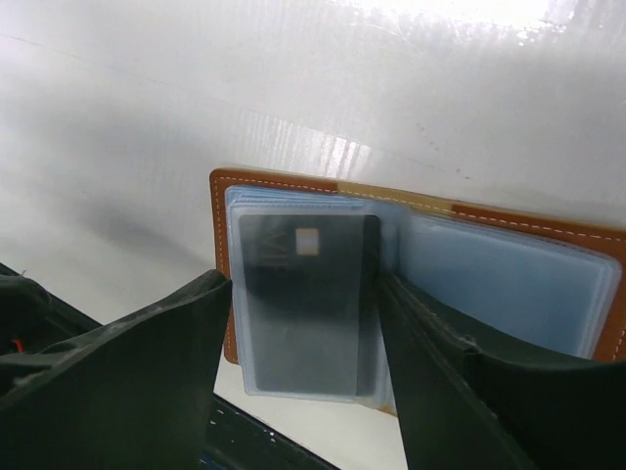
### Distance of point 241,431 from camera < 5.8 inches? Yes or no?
no

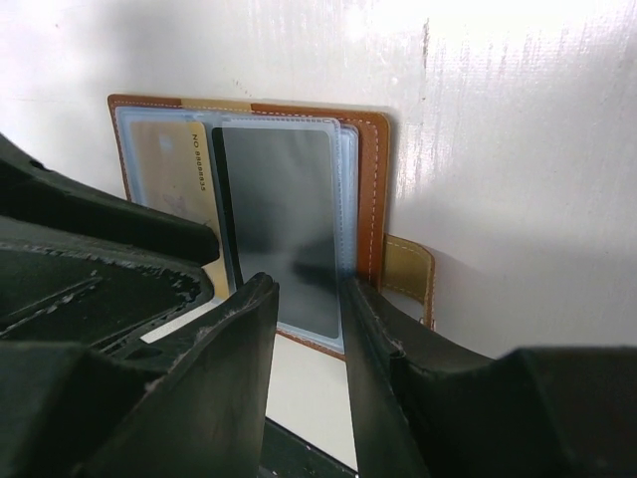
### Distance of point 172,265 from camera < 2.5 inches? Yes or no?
no

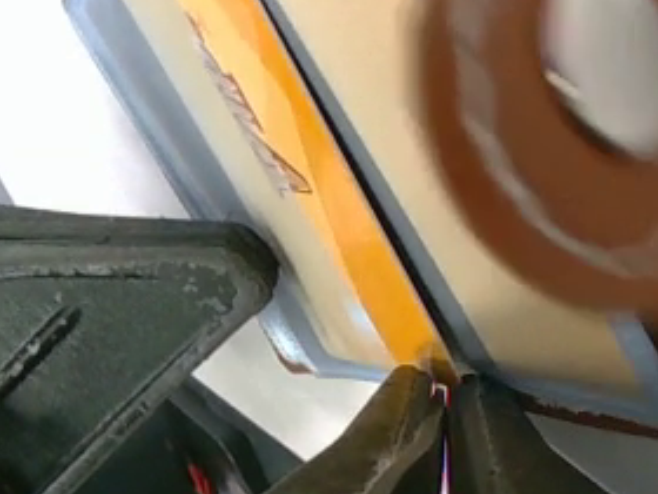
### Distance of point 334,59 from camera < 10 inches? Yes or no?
yes

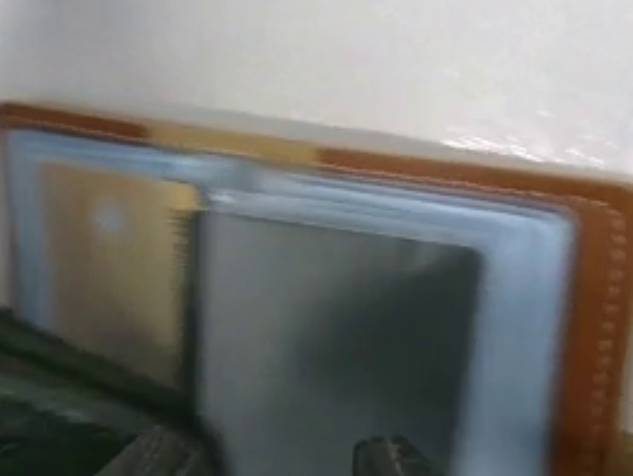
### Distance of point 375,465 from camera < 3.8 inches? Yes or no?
no

